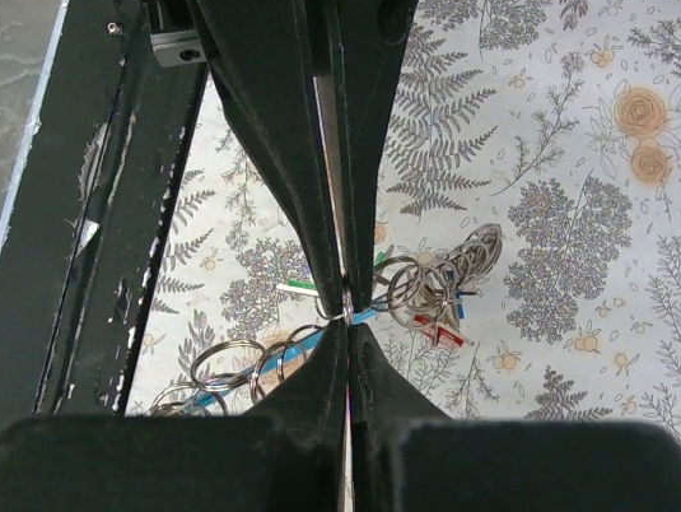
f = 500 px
Q1. For this image, determine the depth of pixel (507,103). (Unit: centimeters)
A1. Around 38.2 cm

Q2. For this image, determine the depth of pixel (289,492). (Unit: centimeters)
A2. Around 4.4 cm

Q3. For this image, determine the depth of pixel (116,306). (Unit: centimeters)
A3. Around 38.1 cm

